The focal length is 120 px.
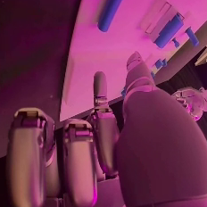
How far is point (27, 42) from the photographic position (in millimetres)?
116

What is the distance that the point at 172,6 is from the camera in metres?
0.144

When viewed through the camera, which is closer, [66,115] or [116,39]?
[116,39]

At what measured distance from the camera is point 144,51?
0.257 m

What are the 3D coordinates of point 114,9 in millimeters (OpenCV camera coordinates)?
(9, -81, 114)

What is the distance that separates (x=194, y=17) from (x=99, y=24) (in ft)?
0.851

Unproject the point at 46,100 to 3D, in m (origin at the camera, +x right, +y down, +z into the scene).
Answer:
(-0.112, -0.005, 0.226)

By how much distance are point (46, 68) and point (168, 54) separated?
344 mm

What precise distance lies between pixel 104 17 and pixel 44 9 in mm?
64

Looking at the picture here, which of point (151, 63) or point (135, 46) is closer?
point (135, 46)

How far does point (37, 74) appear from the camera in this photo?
0.164m

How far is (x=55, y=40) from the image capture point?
0.137 metres

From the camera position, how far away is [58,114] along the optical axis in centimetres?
29.7

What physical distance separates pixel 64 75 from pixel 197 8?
30.8 cm

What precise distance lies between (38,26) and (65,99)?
6.17 inches

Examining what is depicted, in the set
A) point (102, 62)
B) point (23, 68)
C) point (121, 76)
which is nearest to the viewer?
point (23, 68)

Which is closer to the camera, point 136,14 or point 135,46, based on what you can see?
point 136,14

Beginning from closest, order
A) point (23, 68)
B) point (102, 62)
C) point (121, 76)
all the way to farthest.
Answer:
point (23, 68) → point (102, 62) → point (121, 76)

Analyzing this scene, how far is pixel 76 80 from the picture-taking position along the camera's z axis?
0.223 meters

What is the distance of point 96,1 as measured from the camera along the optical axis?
115 mm

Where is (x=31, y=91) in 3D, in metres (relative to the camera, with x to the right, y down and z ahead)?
(-0.119, -0.016, 0.183)

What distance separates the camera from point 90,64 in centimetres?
20.7

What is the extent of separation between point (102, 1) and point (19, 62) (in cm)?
11.5
